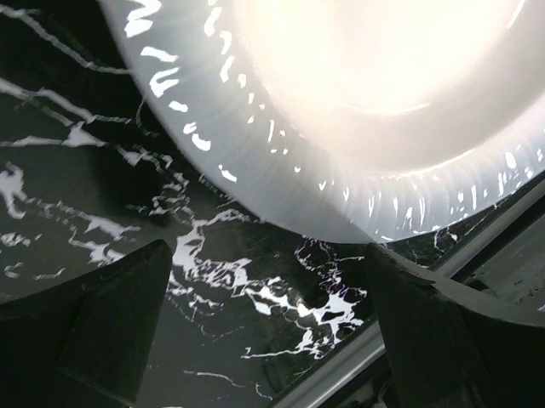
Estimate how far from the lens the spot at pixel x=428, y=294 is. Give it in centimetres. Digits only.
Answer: 9.2
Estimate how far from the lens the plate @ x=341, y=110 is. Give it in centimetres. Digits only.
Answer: 14.0
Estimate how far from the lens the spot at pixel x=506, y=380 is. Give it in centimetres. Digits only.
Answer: 6.4
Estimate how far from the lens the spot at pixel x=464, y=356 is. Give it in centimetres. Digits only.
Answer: 7.6
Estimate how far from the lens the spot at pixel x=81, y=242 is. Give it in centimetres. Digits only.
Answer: 15.1
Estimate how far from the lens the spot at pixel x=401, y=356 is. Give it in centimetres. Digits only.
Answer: 11.1
